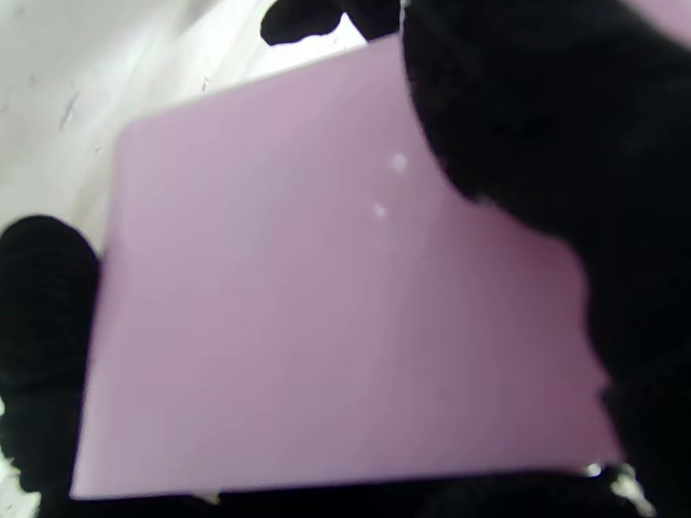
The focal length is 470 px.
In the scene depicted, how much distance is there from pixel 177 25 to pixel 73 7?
0.053 metres

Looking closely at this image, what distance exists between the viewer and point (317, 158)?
3.57 inches

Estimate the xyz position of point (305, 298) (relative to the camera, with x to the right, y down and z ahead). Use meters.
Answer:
(-0.007, 0.007, 0.087)

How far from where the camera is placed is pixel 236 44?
0.262 meters

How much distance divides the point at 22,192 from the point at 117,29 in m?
0.079

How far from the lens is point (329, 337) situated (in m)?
0.084

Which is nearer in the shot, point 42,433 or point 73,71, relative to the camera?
point 42,433

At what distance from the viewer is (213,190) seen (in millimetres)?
97

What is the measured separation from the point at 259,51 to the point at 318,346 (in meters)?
0.248

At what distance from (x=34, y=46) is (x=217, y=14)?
0.092m

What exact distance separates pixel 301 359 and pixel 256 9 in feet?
0.775

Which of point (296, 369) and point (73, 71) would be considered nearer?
point (296, 369)

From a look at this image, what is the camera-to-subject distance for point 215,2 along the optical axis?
0.232 m

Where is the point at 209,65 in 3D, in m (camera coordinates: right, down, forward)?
(-0.073, -0.105, 0.255)

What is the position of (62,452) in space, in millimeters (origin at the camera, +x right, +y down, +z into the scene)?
(-56, 39, 97)

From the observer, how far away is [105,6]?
0.186 meters

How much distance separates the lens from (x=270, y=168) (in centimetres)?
9.4

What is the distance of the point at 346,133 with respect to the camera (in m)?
0.089

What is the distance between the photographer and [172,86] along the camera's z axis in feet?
0.790

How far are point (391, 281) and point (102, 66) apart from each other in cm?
18.2
